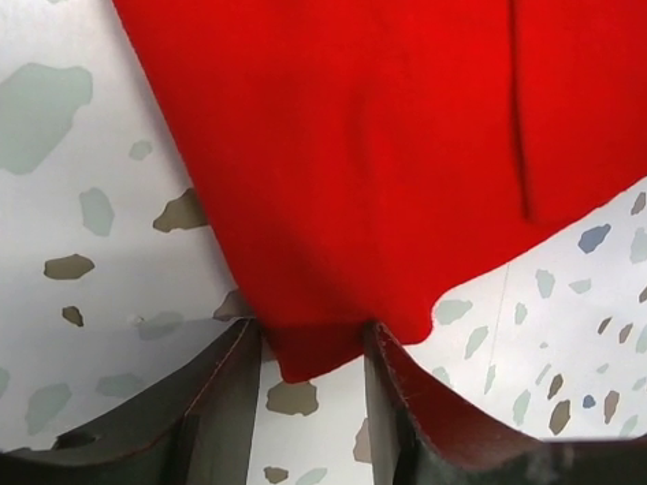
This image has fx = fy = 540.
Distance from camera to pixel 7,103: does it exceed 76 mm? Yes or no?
yes
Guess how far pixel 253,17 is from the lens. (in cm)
It's about 12 cm away.
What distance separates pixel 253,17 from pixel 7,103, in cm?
Roughly 6 cm.
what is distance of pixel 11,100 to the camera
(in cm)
Roughly 11 cm from the viewpoint.
